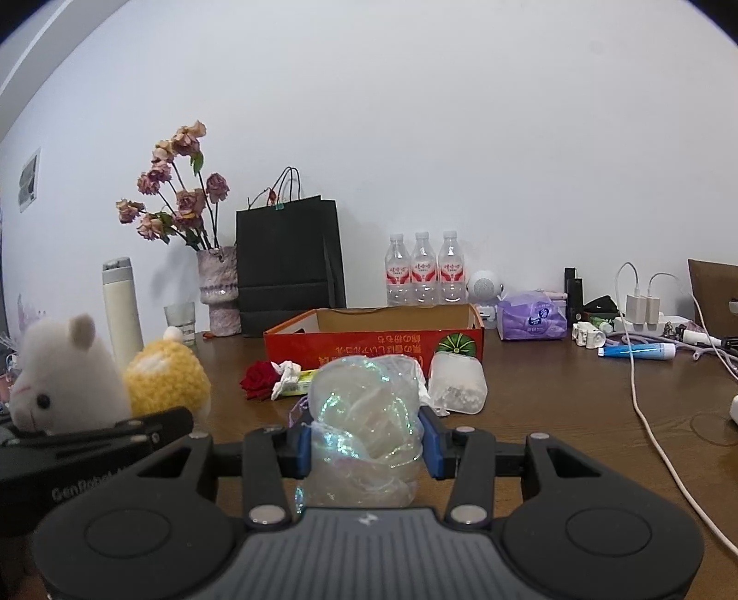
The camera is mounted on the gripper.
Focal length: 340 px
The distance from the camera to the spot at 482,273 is 73.6 cm.
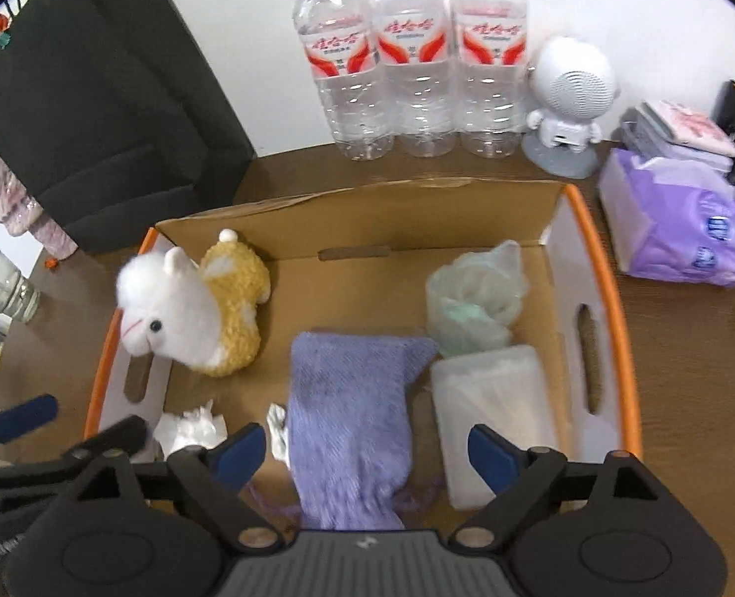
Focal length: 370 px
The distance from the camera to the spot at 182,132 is 28.1 cm.
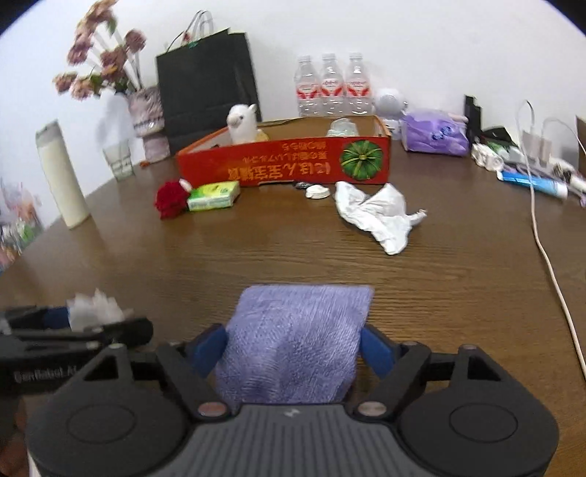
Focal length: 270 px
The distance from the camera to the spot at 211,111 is 58.2 cm.
